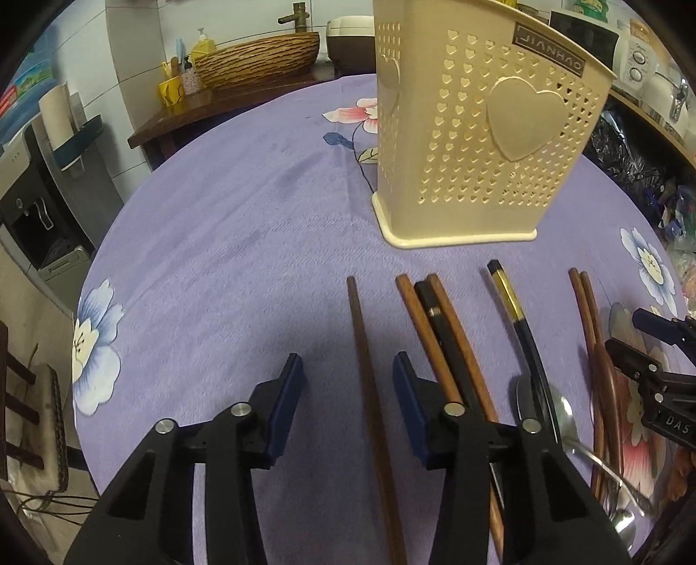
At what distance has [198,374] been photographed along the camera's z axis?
0.121 m

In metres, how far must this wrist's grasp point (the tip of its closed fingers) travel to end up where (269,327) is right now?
0.046

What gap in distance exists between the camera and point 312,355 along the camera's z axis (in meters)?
0.129

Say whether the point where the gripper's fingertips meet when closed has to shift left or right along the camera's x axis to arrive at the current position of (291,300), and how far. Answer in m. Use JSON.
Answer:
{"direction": "left", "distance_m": 0.032}

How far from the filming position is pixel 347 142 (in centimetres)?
24.8

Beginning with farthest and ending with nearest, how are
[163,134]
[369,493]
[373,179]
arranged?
[163,134] → [373,179] → [369,493]

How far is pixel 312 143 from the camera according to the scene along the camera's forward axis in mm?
249

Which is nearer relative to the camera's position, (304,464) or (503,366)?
(304,464)

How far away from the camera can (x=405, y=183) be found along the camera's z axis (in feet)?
0.427

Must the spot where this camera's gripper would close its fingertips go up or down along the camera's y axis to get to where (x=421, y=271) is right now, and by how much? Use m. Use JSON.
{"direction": "up", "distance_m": 0.047}

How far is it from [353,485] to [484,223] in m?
0.170

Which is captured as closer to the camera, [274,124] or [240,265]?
[240,265]

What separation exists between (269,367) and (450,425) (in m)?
0.089

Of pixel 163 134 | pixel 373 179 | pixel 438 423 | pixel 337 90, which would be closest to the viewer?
pixel 438 423

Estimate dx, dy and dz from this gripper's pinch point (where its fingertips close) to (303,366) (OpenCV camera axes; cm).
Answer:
(-2.2, 0.1, -0.5)

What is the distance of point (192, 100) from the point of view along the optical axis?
1.817 feet

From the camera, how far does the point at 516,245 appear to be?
172 mm

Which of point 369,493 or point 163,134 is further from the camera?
point 163,134

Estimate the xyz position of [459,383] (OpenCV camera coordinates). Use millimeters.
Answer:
(53, 44, 116)

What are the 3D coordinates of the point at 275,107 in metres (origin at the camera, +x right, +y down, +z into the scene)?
(-0.116, -0.292, 0.336)

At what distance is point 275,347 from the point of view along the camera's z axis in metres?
0.131

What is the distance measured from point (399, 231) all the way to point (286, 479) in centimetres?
15.0

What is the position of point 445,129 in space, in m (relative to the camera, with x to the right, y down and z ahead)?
(0.044, -0.074, 0.099)

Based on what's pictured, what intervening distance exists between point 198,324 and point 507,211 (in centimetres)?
20.7

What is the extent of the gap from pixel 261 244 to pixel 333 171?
98mm

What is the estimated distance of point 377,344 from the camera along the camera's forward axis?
13.2 cm
